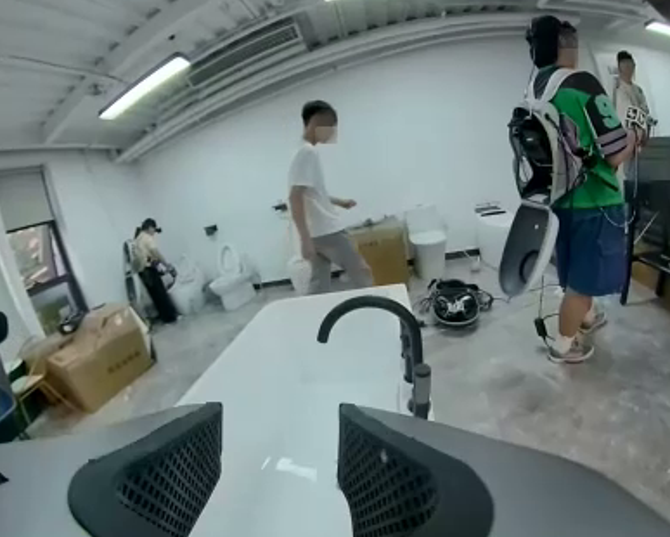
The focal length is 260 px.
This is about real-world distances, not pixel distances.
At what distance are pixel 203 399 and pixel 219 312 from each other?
260.0 centimetres

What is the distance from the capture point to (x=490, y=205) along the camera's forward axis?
302.0cm

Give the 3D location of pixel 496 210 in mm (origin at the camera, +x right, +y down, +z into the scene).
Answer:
(1888, -669, 2926)

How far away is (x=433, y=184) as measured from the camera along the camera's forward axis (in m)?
3.058

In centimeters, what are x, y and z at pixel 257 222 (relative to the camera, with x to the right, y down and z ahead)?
(-105.6, -64.6, 347.8)

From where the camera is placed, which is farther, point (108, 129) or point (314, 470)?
point (108, 129)

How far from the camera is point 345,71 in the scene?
2.797 metres

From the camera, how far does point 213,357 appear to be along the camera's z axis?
2.100m

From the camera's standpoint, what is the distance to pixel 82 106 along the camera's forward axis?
5.422 ft

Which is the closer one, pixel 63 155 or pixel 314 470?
pixel 314 470

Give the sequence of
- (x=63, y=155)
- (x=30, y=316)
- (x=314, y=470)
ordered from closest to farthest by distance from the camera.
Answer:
(x=314, y=470)
(x=30, y=316)
(x=63, y=155)

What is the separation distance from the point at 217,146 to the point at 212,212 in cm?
95.7

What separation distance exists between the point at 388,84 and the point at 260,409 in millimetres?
3427

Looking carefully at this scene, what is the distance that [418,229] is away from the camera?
2.951m

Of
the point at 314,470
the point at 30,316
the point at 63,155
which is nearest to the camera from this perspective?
the point at 314,470

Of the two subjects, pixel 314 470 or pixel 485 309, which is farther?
pixel 485 309

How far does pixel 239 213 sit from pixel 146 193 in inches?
72.02

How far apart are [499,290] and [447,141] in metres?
1.761

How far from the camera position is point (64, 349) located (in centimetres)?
148.6

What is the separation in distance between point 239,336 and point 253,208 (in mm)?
2682

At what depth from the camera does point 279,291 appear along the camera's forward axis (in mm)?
3477

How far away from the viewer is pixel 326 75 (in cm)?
282.9

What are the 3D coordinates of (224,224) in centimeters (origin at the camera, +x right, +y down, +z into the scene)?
(-158.6, -66.3, 354.7)
